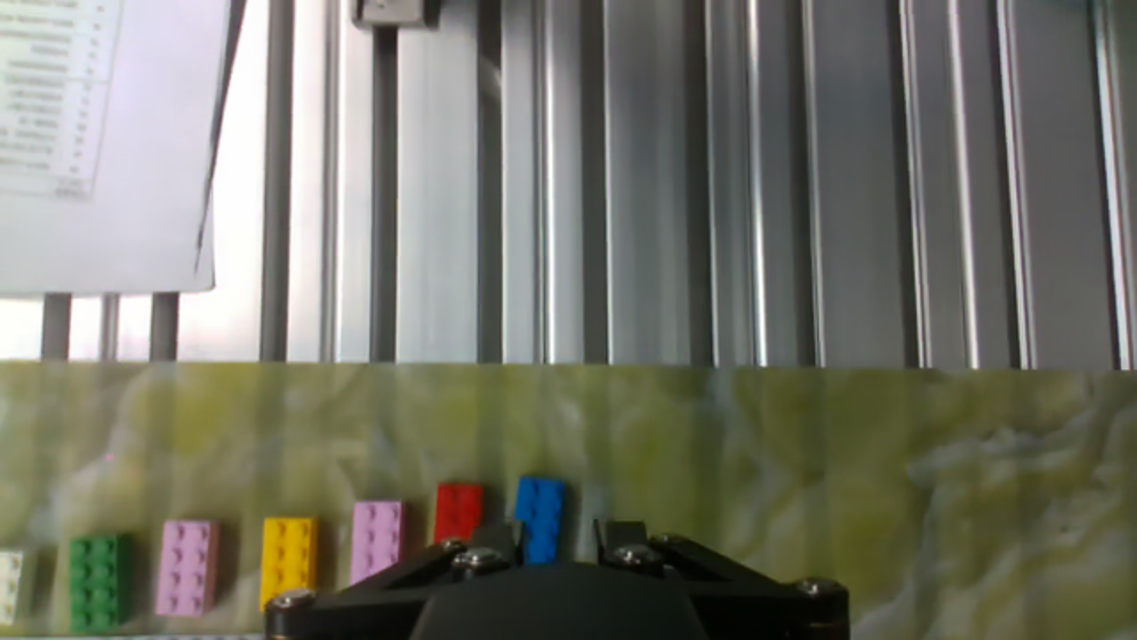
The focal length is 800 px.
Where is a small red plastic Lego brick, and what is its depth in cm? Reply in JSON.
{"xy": [459, 496], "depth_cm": 28.3}
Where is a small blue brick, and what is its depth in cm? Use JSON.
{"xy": [539, 491], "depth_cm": 28.5}
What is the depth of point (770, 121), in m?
0.310
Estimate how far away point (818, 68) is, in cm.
31.2
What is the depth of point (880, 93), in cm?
31.2
